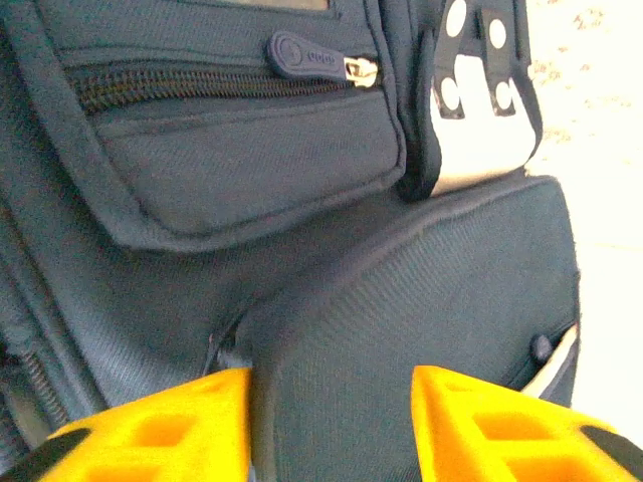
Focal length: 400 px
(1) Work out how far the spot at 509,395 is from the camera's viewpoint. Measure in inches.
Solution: 2.9 in
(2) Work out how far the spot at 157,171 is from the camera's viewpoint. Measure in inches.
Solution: 3.9 in
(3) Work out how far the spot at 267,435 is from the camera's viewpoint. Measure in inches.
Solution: 3.3 in
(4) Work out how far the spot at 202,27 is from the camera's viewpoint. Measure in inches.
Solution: 4.6 in
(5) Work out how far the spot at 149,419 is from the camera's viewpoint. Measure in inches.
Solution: 2.8 in
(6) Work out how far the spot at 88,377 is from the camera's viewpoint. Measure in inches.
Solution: 3.8 in
